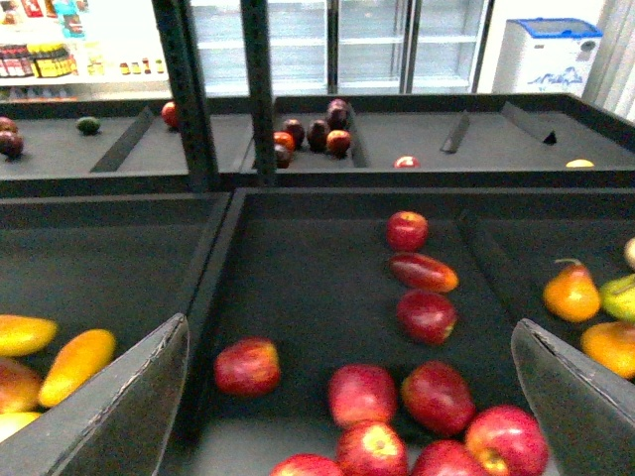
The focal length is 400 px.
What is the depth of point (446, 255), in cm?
82.1
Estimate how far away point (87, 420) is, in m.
0.064
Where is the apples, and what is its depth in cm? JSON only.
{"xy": [361, 394], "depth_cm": 48.3}
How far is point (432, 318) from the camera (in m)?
0.589
